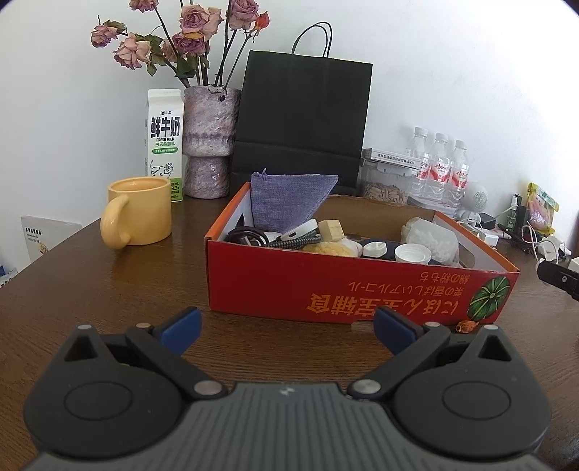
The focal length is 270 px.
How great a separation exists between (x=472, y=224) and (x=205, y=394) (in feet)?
2.543

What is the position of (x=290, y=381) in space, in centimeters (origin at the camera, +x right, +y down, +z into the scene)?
(0.2, 9.8, 17.3)

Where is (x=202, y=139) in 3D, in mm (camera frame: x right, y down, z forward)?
(-171, -205, 496)

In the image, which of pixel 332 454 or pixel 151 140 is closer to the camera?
pixel 332 454

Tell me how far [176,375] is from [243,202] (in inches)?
12.03

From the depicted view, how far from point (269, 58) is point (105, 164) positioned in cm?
54.1

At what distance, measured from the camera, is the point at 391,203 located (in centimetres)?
42.1

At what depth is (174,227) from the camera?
403mm

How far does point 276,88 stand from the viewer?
18.62 inches

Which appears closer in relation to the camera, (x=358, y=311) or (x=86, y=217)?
(x=358, y=311)

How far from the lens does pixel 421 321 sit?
23.7 centimetres

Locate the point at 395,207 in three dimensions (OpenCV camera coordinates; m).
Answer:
(0.179, -0.057, 0.421)

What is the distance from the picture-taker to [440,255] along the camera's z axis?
289mm

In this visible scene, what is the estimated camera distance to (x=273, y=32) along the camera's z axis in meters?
0.503

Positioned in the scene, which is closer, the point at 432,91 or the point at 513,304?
the point at 513,304

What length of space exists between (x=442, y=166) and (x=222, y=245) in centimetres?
59.1

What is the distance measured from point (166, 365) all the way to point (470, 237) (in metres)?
0.392

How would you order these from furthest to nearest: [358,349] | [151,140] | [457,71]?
[457,71] → [151,140] → [358,349]

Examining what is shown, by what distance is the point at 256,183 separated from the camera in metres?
0.388

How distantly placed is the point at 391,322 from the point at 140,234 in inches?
12.87

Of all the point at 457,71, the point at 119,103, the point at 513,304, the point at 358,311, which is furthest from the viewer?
the point at 119,103

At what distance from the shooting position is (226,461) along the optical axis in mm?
35

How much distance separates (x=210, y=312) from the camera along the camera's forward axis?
0.234 metres
